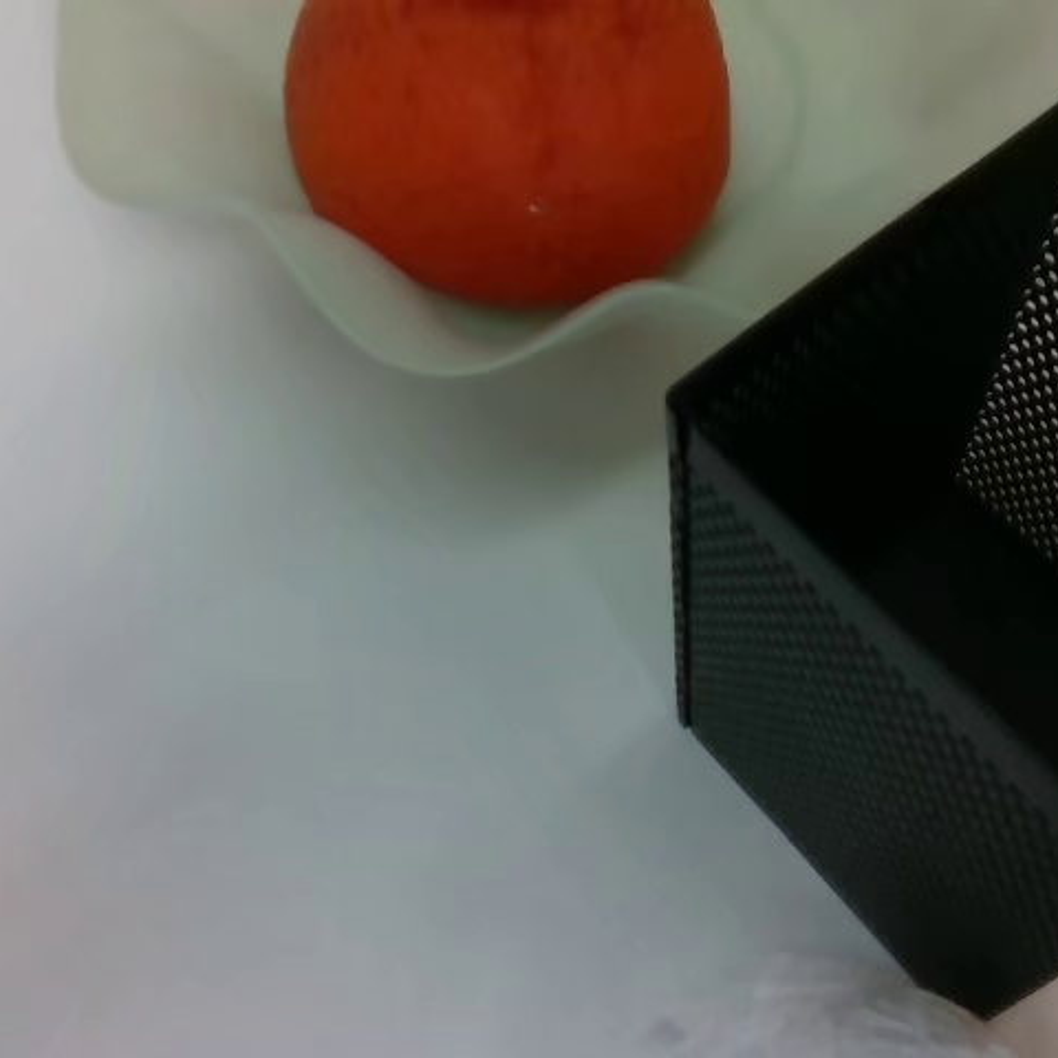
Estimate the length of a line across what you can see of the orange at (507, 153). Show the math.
Physical span ≈ 8.5 cm
Opposite edges: (294, 153), (728, 153)
Span in pixels = 728 - 294 = 434 px
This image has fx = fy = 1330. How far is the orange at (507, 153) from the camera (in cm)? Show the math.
Depth = focal length × physical span / span in pixels = 1330 × 8.5 / 434 = 26.0 cm
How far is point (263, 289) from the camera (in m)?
0.29
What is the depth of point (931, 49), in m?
0.29
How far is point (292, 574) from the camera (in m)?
0.26
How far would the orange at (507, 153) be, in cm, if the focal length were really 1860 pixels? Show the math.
Depth = focal length × physical span / span in pixels = 1860 × 8.5 / 434 = 36.4 cm
